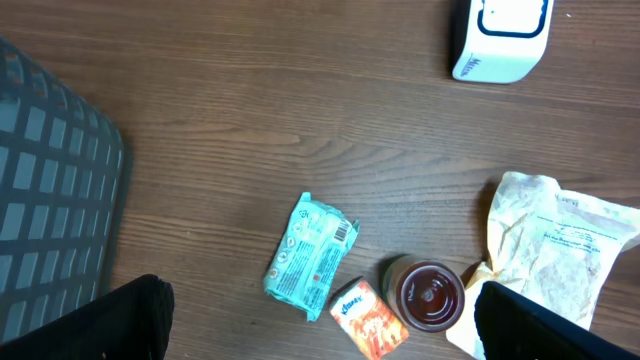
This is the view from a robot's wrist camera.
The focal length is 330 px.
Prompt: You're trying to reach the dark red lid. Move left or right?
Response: Right

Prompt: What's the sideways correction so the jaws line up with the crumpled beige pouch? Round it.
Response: 10 in to the right

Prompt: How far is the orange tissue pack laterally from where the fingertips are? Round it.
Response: 2 in to the right

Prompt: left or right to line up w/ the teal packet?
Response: Left

